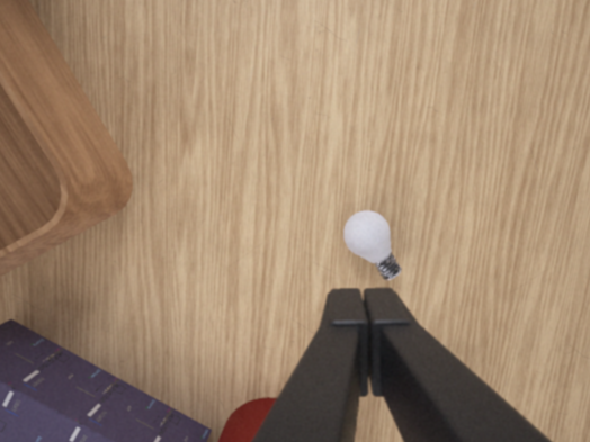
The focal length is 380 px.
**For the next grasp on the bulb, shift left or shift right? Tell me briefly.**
From the hand's current position, the bulb is to the right.

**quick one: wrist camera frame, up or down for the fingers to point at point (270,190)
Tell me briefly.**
To point straight at point (270,190), the robot's hand shifts in its camera picture up.

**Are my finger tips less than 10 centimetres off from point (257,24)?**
No

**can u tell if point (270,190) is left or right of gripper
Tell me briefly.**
To center on point (270,190), the arm must translate left.

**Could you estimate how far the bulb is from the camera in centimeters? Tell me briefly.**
Along the camera's viewing axis, the bulb is 26.9 centimetres out.

